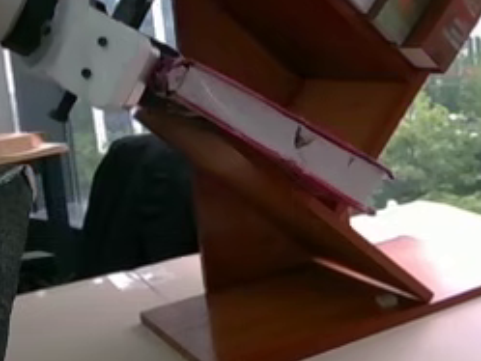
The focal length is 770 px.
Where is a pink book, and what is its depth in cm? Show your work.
Location: (327, 165)
Edge pixels: (157, 69), (373, 193)
Size in pixels = sqrt((373 - 157)**2 + (193 - 69)**2) = 249 px
Real size ~ 16.7 cm
Distance from the camera = focal length * real size / size in pixels = 770 * 16.7 / 249 = 51.6 cm
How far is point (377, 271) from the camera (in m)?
0.551
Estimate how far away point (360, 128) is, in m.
0.540
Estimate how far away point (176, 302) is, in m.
0.611
